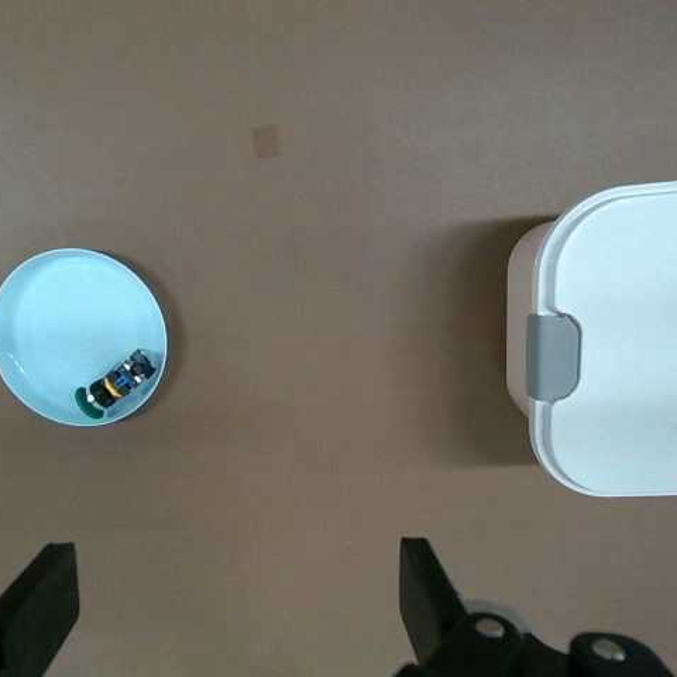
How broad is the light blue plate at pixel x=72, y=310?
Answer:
Approximately 18.4 centimeters.
